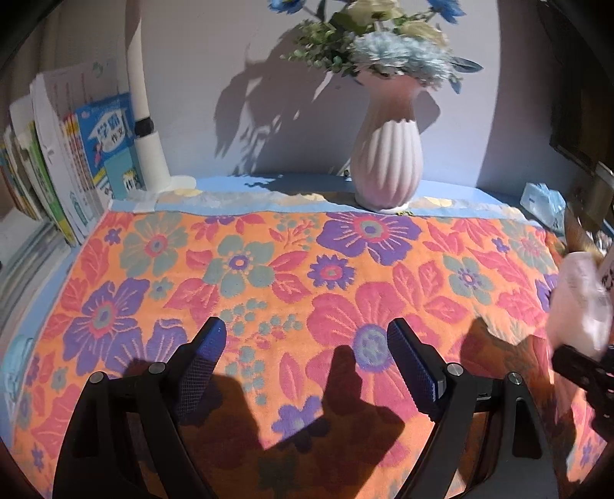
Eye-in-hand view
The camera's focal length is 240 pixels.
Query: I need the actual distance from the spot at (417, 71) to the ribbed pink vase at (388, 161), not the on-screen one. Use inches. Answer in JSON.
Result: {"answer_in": 4.3}
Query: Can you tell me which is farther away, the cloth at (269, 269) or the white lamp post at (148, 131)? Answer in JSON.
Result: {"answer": "white lamp post"}
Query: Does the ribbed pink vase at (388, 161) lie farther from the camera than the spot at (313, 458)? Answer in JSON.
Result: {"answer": true}
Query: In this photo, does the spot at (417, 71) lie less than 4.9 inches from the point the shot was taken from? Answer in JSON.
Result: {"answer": false}
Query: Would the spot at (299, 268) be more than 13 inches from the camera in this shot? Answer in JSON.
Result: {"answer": false}
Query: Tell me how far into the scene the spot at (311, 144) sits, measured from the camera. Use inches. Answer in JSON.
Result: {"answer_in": 14.3}
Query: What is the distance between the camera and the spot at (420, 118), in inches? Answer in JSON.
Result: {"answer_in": 12.3}
